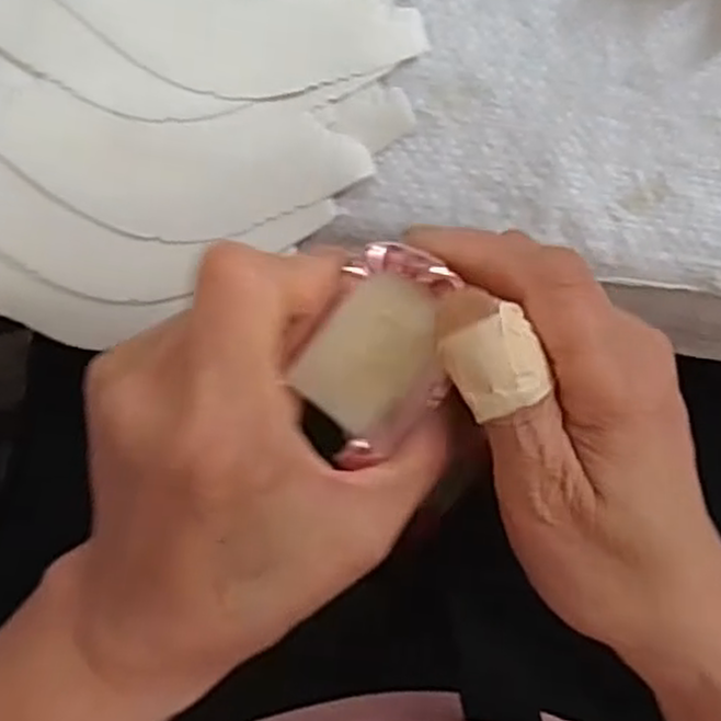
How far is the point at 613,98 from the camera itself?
0.851ft

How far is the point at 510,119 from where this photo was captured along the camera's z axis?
0.845ft

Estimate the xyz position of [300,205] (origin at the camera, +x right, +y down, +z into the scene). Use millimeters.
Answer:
(-18, -48, 250)

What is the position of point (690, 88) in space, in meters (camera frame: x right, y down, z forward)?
(0.109, -0.090, 0.261)

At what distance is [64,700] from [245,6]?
19.5 centimetres

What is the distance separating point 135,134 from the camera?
9.59 inches

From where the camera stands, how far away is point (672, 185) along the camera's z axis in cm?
26.2

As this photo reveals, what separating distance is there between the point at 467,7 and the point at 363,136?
0.056 metres

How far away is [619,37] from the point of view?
0.260m

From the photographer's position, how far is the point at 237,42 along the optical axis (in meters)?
0.244

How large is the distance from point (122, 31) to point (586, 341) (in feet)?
0.535

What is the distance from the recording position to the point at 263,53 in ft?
0.803

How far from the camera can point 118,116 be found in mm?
243

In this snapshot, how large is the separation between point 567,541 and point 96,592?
0.116m

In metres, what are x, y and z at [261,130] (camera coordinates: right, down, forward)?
(-0.030, -0.070, 0.247)

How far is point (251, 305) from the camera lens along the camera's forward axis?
178mm
